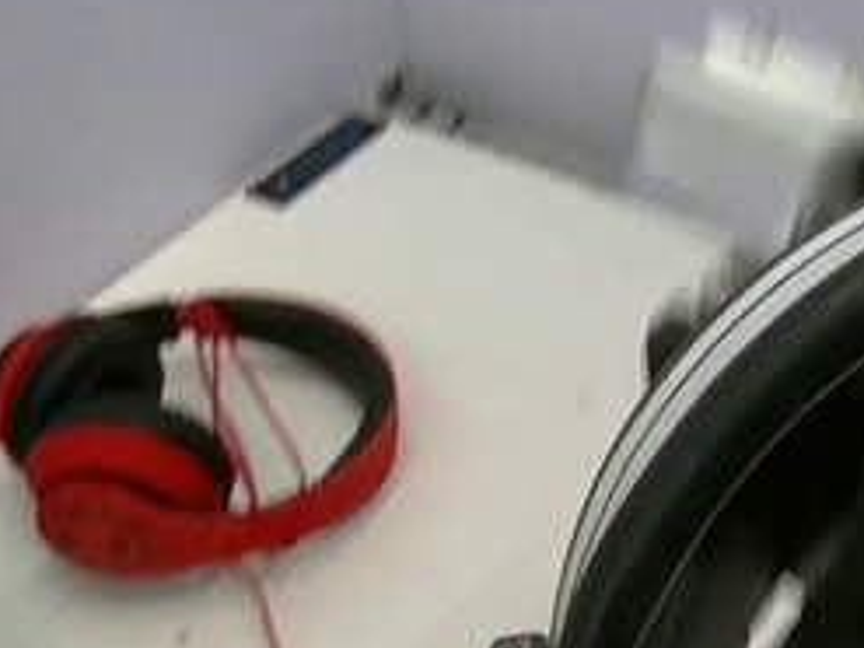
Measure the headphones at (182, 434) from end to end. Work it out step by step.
True size: about 17.3 cm
Edge pixels: (17, 461), (397, 400)
Size in pixels = sqrt((397 - 17)^2 + (461 - 400)^2) = 385 px
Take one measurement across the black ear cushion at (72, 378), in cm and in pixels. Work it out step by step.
True size: about 7.5 cm
Edge pixels: (7, 406), (155, 343)
Size in pixels = sqrt((155 - 7)^2 + (406 - 343)^2) = 161 px
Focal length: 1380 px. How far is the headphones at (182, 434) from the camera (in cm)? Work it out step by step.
Distance = focal length * true size / size in pixels = 1380 * 17.3 / 385 = 62.0 cm
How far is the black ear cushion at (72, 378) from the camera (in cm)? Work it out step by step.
Distance = focal length * true size / size in pixels = 1380 * 7.5 / 161 = 64.3 cm
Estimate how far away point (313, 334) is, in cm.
71.5
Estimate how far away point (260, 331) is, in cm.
72.3
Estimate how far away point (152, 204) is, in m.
0.802
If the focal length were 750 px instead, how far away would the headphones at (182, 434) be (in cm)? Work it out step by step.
Distance = focal length * true size / size in pixels = 750 * 17.3 / 385 = 33.7 cm
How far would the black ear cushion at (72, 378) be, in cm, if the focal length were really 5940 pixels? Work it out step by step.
Distance = focal length * true size / size in pixels = 5940 * 7.5 / 161 = 276.7 cm
